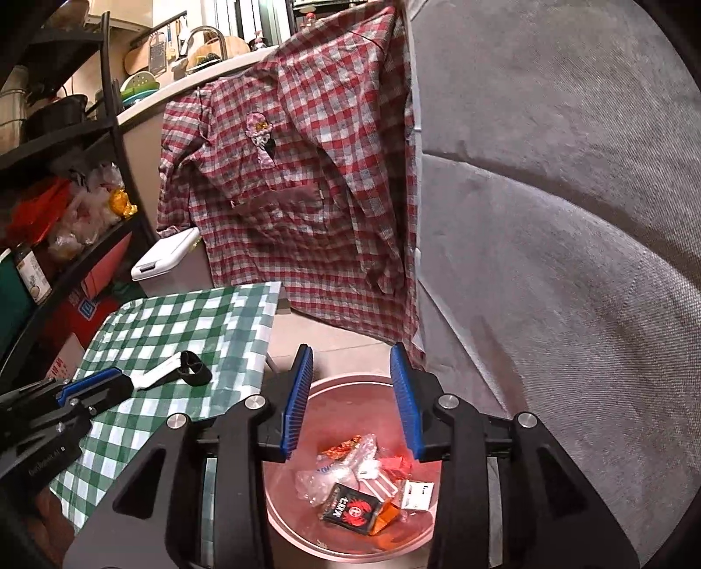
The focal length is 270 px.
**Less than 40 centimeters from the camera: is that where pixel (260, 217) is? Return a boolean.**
false

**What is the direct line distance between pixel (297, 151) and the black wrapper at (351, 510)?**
70.0 centimeters

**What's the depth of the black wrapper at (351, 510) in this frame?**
31.5 centimeters

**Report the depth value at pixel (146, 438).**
24.1 centimeters

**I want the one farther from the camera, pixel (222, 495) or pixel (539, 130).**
pixel (539, 130)

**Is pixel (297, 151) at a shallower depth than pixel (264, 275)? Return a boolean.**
true

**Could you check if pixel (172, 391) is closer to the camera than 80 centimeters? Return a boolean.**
true

